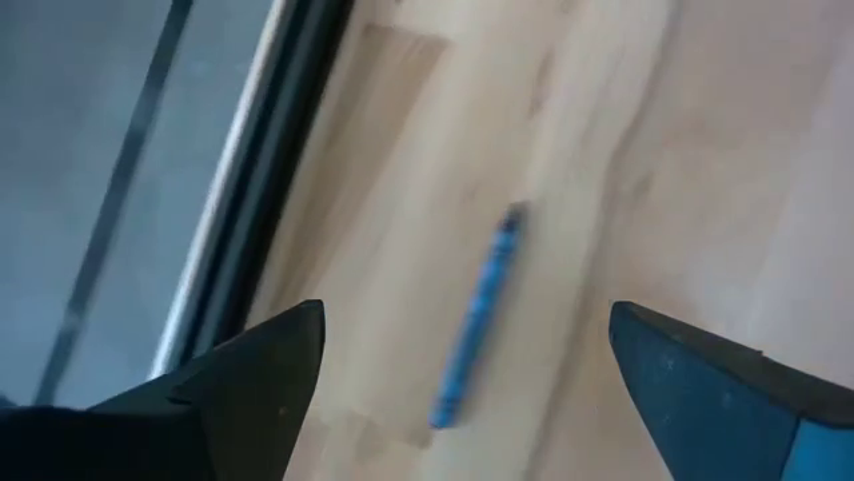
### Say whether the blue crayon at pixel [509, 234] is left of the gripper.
no

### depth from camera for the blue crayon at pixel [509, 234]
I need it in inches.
6.6 in

